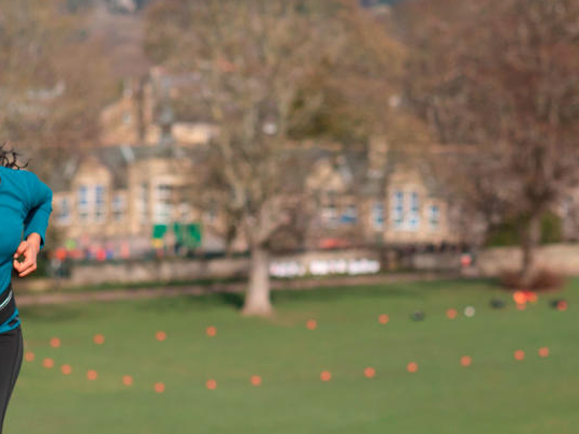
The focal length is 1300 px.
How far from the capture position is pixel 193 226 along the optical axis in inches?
2409

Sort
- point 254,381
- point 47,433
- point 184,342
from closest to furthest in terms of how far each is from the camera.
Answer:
point 47,433 → point 254,381 → point 184,342

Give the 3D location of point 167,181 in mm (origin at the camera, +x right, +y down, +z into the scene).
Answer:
(-6589, -1933, 70042)

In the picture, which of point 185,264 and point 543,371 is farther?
point 185,264

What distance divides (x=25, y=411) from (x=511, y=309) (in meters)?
23.8

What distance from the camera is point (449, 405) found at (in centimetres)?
3039

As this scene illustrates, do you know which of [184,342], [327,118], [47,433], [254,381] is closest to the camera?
[47,433]

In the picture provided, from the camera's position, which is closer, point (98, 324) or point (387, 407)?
point (387, 407)

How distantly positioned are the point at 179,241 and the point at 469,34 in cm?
1684

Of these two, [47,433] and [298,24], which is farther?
[298,24]

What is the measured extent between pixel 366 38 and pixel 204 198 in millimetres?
8095

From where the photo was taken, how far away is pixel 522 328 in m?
43.7

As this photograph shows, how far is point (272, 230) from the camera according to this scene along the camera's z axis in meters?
45.6

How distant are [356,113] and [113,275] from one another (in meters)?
13.0

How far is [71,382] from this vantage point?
3318 cm

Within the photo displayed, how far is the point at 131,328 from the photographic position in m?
43.0

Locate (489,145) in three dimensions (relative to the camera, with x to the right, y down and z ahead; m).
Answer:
(8.27, -2.95, 54.45)

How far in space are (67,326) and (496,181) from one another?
20041 millimetres

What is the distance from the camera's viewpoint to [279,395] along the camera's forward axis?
1245 inches

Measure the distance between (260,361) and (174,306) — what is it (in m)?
11.7

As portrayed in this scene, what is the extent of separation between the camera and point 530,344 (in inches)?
1586

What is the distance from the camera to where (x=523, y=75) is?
2097 inches

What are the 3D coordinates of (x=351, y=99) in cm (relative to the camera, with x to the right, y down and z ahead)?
(218, -413, 4614)
